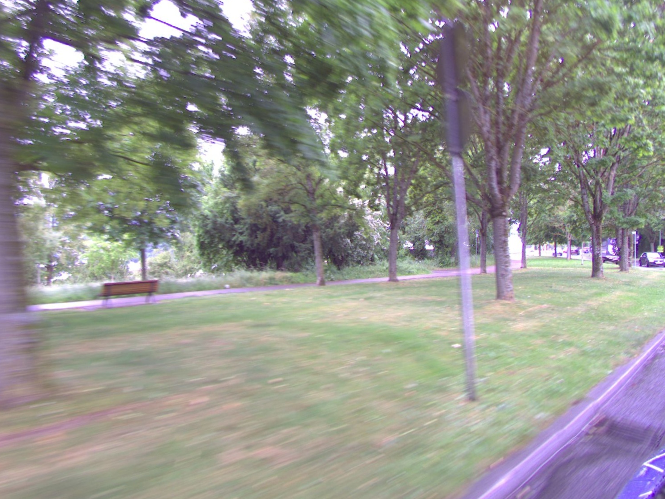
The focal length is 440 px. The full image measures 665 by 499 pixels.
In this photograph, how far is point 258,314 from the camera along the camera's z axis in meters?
8.39

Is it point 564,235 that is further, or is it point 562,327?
point 564,235

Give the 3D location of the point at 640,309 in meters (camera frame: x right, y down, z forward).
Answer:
(7.16, 1.33, 10.94)

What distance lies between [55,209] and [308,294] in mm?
8249

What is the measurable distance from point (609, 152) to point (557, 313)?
426 inches

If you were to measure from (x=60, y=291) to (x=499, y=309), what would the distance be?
15.7 m

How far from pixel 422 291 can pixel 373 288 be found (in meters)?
2.09

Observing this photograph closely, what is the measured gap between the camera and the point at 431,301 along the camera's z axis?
10808mm

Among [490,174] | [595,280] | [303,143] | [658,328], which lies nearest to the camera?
[303,143]

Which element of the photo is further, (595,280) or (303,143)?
(595,280)

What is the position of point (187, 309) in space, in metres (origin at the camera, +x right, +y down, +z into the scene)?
(-3.38, 1.35, 10.13)

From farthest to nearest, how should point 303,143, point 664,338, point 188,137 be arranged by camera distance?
point 664,338, point 188,137, point 303,143

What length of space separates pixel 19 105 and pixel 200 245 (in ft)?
79.3

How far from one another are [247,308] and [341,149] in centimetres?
428

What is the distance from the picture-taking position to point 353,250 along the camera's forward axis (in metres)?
30.9

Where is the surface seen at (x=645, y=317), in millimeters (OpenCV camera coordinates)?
(6362, 1329, 9565)

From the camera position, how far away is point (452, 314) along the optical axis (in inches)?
352

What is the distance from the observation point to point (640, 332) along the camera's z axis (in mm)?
7732

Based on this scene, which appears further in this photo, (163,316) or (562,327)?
(163,316)

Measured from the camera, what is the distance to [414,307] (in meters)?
9.59

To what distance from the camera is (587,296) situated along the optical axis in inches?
505

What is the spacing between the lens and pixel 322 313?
27.7 ft

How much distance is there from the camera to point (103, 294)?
43.6ft
